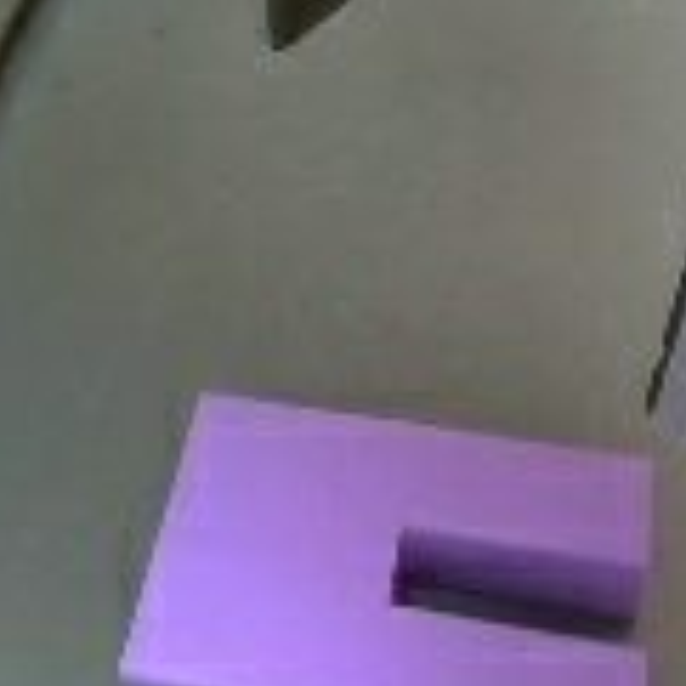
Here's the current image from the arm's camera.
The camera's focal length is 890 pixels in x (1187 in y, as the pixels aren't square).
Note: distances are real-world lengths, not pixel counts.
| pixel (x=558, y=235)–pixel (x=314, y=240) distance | 6.8cm. |
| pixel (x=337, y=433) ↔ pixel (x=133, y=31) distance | 16.1cm. |
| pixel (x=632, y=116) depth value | 25.8cm. |
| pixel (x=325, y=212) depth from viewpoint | 25.5cm. |
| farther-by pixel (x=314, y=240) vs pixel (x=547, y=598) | 6.5cm. |
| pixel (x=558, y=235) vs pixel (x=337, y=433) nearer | Pixel (x=337, y=433). |
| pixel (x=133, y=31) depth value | 30.7cm. |
